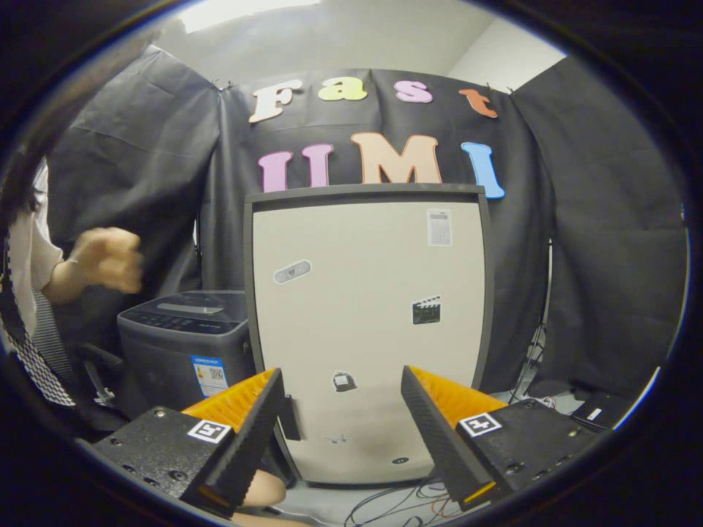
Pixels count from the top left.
Q1. Work out which of the surface at [447, 202] and the surface at [339, 150] is closer to the camera.
A1. surface at [447, 202]

Q2. How far is the surface at [387, 432] located from the surface at [364, 276] (cm)? A rough figure will do. Leave out the unit.
A2. 29

Q3. i need the depth for the surface at [364, 276]
Answer in cm. A rough figure will do. Leave out the unit.
A3. 28

Q4. From the camera's point of view, is the surface at [387, 432] or the surface at [195, 294] farther away?
A4. surface at [195, 294]

Q5. How far does the camera sit from the surface at [381, 386] (cm)? A rough figure will do. Leave out the unit.
A5. 28

Q6. What's the 3D distance the surface at [347, 421] to the surface at [339, 150] (cm)? A rough figure will do. Leave out the unit.
A6. 75

Q7. So how far away from us is the surface at [347, 421] in this picture (cm)? A rough figure will do. Leave out the unit.
A7. 28

